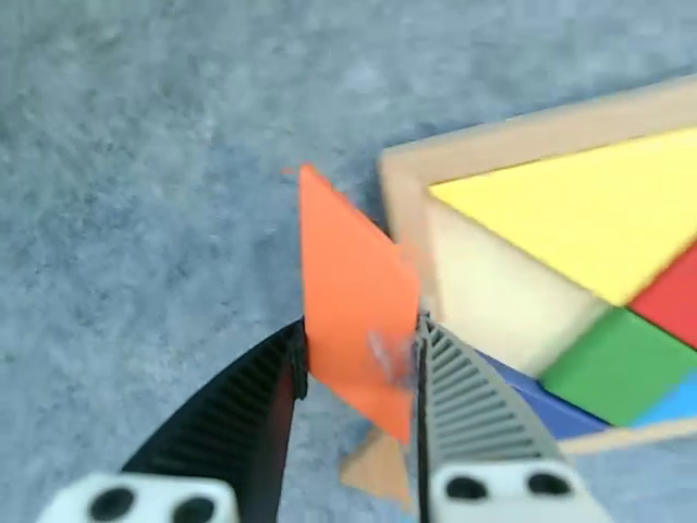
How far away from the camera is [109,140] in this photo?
127mm

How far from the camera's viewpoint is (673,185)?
0.125 m

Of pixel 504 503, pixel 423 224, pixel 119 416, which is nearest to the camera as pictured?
pixel 504 503

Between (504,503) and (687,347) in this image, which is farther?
(687,347)

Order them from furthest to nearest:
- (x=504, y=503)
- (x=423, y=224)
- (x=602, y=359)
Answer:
1. (x=602, y=359)
2. (x=423, y=224)
3. (x=504, y=503)

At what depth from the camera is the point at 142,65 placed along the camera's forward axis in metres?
0.119

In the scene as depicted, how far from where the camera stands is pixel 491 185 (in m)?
0.125

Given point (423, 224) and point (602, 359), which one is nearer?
point (423, 224)

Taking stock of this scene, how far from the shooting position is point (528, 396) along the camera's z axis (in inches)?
6.21

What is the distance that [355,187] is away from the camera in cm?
13.4

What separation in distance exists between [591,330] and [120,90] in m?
0.149

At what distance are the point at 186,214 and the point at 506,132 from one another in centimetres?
8.7

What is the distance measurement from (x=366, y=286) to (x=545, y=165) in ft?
0.175

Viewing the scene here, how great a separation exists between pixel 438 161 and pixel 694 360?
10.6 cm

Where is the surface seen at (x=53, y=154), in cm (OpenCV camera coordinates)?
(-7.6, -2.8, 12.9)

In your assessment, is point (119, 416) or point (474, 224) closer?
point (474, 224)

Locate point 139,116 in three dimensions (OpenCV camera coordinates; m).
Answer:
(-0.052, -0.037, 0.124)

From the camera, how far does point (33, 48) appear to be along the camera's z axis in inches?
4.59

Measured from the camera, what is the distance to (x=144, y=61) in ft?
0.388

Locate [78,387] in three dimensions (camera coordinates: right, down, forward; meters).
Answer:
(-0.091, 0.042, 0.167)

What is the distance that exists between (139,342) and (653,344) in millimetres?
159

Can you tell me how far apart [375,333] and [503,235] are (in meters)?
0.043

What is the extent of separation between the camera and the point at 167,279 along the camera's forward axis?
14.7 centimetres
